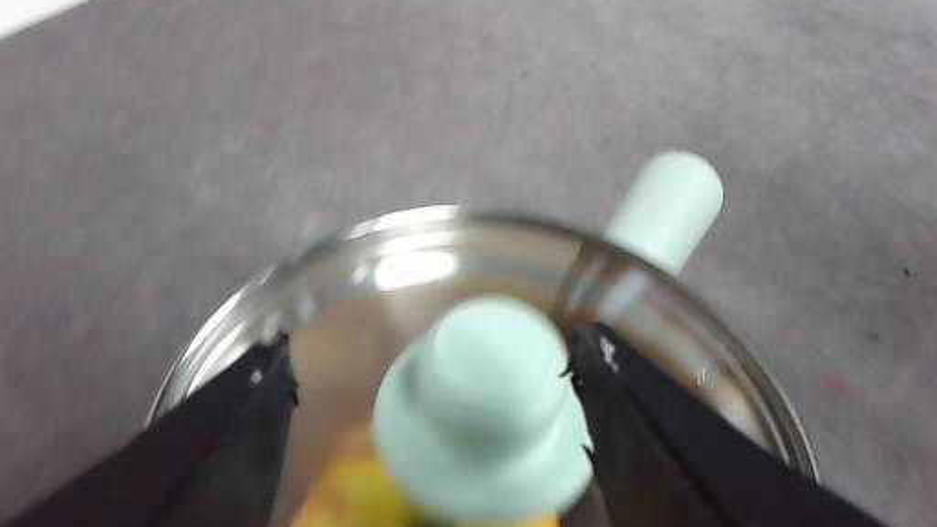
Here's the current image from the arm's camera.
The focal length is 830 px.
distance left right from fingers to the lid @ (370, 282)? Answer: Probably 2.0 centimeters left.
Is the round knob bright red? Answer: No, it's pale mint green.
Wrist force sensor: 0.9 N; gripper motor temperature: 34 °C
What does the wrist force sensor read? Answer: The wrist force sensor reads 0.9 N.
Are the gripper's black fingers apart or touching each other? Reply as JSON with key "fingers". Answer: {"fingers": "apart"}
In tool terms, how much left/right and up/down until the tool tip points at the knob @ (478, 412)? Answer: Correction is 0.7 centimeters right and 3.4 centimeters down.
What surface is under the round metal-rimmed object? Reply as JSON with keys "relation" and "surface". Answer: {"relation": "under", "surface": "grey surface"}
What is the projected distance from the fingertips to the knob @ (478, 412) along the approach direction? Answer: 3.1 centimeters ahead.
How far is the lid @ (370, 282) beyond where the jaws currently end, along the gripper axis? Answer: 10.6 centimeters or so.
